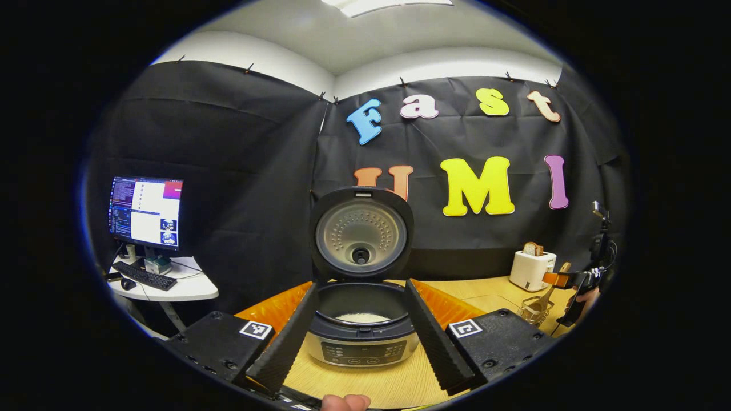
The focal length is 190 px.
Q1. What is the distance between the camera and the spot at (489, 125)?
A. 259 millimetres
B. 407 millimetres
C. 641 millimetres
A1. C

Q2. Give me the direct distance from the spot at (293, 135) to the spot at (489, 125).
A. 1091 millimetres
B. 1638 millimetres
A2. A

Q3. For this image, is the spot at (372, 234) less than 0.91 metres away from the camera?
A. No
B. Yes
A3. B

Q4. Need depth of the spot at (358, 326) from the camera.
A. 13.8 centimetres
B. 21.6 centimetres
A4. B

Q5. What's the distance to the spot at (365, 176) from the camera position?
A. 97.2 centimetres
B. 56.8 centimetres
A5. A

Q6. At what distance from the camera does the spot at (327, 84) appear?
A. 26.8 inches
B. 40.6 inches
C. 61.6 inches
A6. C

